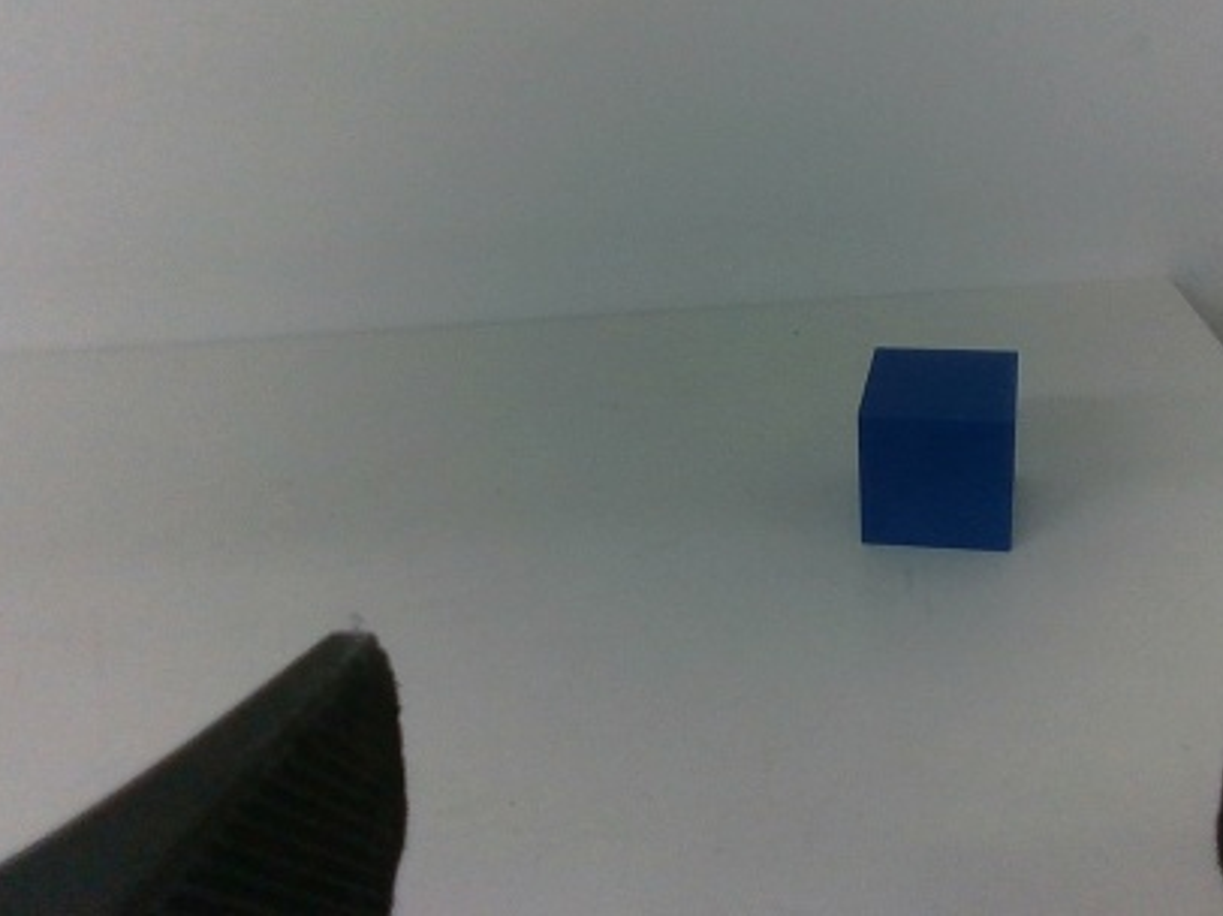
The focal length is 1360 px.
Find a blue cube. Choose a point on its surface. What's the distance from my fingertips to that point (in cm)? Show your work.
Where the fingertips would meet: pixel (805, 748), depth ≈ 11.9 cm
Blue cube: pixel (938, 399), depth ≈ 44.8 cm
Ahead = object depth - fingertip depth = 44.8 - 11.9 = 32.9 cm
Right of the fingertips ≈ 6.4 cm
Down from the fingertips ≈ -2.6 cm
Straight-line distance = sqrt(ahead^2 + right^2 + down^2) = sqrt(32.9^2 + 6.4^2 + (-2.6)^2) = 33.6 cm
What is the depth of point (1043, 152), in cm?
62.5
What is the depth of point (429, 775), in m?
0.376
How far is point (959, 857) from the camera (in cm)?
33.8
